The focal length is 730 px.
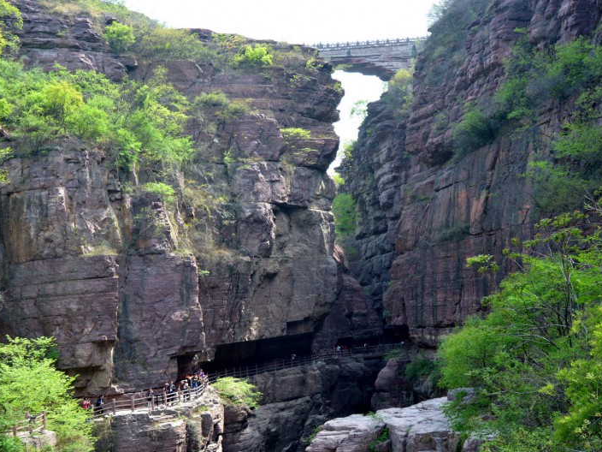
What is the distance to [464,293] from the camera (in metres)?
37.7

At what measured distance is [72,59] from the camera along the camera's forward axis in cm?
4190

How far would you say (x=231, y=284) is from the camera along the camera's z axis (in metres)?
38.9

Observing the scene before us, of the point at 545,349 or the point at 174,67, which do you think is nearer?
the point at 545,349

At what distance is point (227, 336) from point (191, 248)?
519 cm

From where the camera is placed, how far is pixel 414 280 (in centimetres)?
4259

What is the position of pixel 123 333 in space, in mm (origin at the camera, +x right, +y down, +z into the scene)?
(-8001, 4838, 32550)

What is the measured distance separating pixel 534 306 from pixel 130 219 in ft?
63.9

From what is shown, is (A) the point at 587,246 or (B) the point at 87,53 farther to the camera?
(B) the point at 87,53

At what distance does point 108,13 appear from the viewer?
4784 cm

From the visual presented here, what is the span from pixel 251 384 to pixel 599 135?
68.9 feet

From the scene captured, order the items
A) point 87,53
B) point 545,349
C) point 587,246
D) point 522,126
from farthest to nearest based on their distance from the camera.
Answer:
point 87,53
point 522,126
point 587,246
point 545,349

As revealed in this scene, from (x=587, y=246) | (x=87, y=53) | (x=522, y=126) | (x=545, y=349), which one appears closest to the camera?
(x=545, y=349)

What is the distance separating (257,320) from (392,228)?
1407 cm

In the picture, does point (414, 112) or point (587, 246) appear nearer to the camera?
point (587, 246)

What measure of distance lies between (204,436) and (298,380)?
37.0 feet

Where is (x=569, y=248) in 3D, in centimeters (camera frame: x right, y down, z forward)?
(790, 67, 2152)

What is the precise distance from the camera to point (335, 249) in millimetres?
50488

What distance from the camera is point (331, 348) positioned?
46.7 meters

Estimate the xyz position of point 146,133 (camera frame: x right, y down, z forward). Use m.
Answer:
(-7.98, -4.79, 37.33)

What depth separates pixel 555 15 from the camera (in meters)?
36.8

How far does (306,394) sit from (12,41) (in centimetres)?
2606

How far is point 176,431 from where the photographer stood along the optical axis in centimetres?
2951
